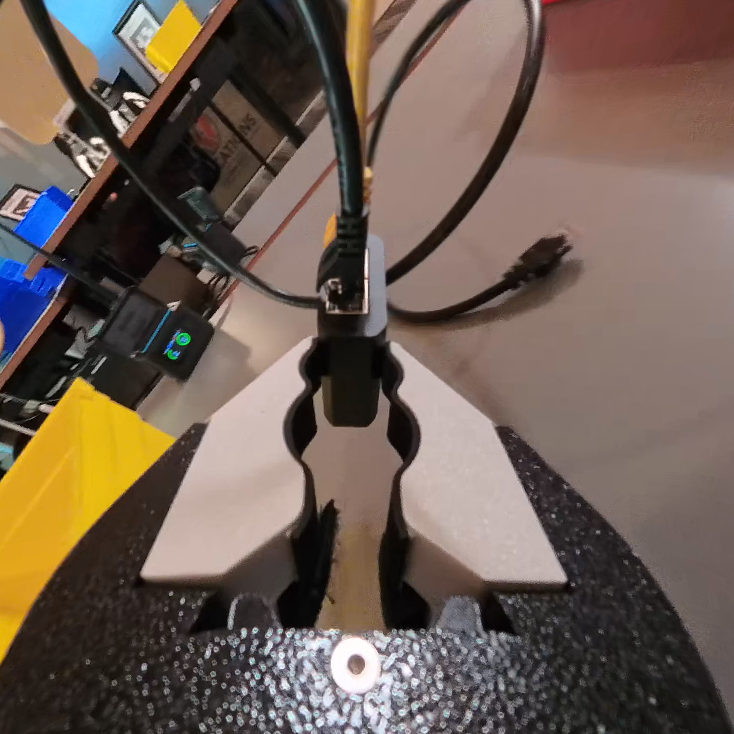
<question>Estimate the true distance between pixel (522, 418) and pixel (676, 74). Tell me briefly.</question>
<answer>Going straight from pixel (522, 418) to pixel (676, 74) covers 20.6 cm.</answer>
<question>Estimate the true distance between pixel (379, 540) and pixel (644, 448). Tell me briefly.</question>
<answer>Going straight from pixel (379, 540) to pixel (644, 448) covers 11.5 cm.</answer>
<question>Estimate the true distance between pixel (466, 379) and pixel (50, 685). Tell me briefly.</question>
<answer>Going straight from pixel (466, 379) to pixel (50, 685) covers 18.7 cm.</answer>
